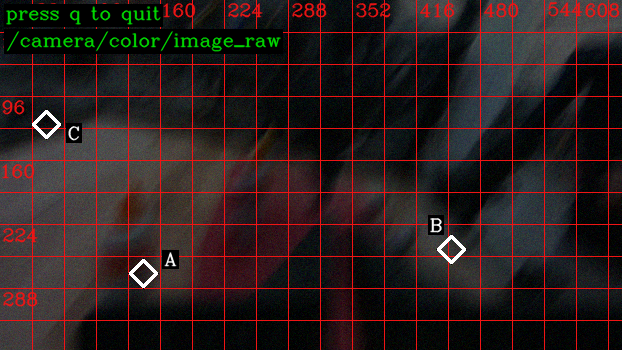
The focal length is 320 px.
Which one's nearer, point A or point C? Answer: point A
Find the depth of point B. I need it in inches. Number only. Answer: 21.4
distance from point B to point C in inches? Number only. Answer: 29.7
